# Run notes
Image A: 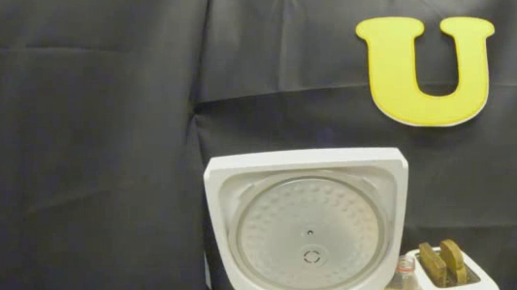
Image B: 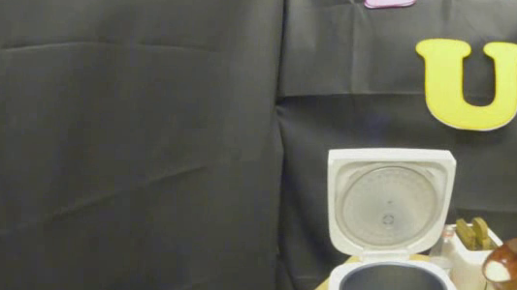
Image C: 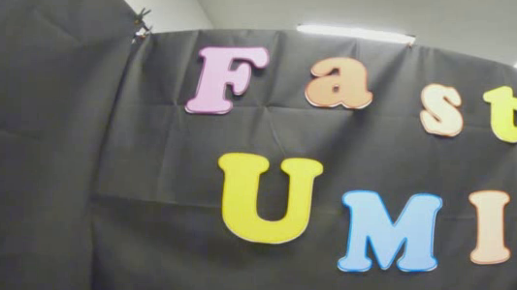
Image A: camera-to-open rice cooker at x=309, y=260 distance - 437 mm.
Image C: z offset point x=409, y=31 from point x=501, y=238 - 1733 mm.
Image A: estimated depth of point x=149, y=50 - 923 mm.
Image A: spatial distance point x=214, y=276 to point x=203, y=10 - 1134 mm.
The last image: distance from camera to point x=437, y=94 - 1116 mm.
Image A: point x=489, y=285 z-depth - 379 mm.
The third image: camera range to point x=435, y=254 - 927 mm.
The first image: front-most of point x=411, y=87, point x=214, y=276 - Point x=411, y=87.
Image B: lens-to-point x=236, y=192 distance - 1104 mm.
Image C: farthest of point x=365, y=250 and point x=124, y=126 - Point x=124, y=126.
